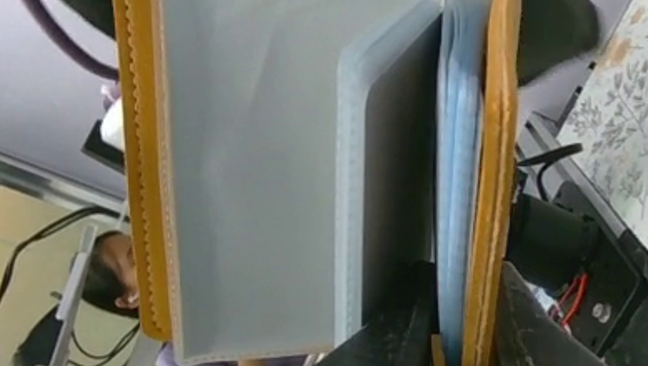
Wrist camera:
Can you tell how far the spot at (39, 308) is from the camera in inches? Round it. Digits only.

36

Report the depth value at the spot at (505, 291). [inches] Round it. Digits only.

5

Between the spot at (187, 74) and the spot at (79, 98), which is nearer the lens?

spot at (187, 74)

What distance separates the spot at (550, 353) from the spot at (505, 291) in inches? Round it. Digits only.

1

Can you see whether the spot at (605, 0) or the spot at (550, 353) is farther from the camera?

spot at (605, 0)

